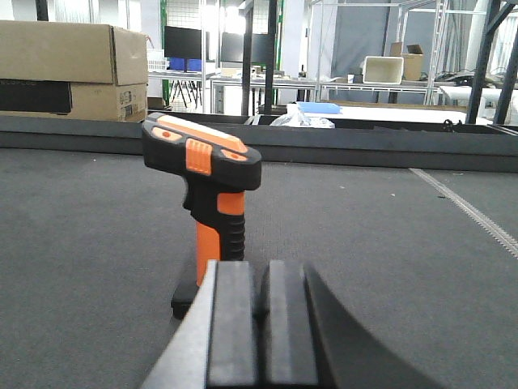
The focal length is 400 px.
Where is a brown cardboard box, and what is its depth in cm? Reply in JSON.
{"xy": [40, 50], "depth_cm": 94.6}
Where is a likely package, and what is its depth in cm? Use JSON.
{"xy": [67, 70], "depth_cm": 96.1}
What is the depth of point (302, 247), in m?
0.537
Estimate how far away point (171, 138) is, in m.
0.326
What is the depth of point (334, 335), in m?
0.083
